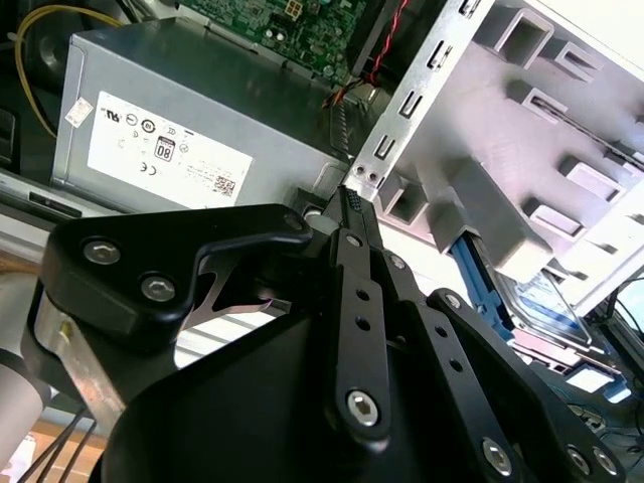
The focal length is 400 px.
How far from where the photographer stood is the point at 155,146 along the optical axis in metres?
0.200

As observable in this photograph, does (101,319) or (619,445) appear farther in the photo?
(619,445)

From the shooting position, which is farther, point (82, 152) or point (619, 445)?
point (619, 445)

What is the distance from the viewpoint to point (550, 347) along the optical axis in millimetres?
273

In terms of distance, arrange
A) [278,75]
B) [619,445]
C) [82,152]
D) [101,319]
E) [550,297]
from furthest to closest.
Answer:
[619,445] → [550,297] → [278,75] → [82,152] → [101,319]

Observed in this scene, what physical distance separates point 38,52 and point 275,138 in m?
0.255

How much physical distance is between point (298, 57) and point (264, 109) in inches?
4.70

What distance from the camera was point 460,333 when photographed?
105mm

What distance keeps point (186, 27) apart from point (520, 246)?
26.7 cm

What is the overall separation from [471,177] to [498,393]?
0.915 ft

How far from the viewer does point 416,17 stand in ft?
0.541

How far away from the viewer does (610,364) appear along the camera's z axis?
28.7 cm

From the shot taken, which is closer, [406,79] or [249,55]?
[406,79]

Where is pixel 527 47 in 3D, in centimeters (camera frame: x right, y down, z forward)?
(14.7, -13.6, 28.0)

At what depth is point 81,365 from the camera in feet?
0.235

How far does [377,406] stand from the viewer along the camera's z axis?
0.213 ft

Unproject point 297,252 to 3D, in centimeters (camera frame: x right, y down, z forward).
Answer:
(-0.7, 0.4, 11.3)

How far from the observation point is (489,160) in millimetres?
357

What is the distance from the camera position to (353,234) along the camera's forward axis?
12.7 cm

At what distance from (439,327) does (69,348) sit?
0.078 meters

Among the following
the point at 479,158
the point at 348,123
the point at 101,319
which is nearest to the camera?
the point at 101,319

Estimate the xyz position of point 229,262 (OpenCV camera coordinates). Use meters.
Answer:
(-0.022, 0.006, 0.098)

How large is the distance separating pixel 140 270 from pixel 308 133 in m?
0.152
